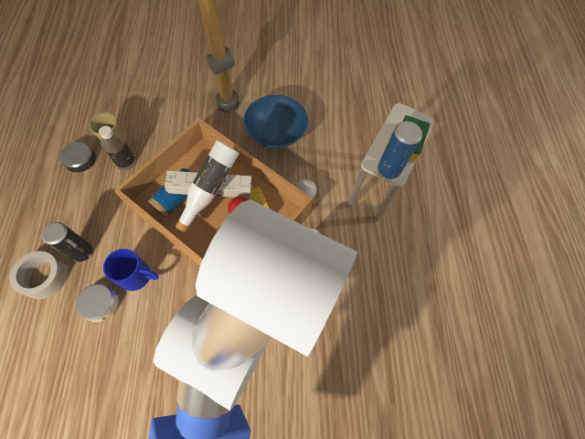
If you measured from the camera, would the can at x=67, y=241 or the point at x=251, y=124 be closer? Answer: The can at x=67, y=241
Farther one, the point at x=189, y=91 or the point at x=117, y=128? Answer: The point at x=189, y=91
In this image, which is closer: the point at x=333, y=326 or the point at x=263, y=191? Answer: The point at x=333, y=326
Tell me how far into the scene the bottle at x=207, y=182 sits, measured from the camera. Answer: Around 84.6cm
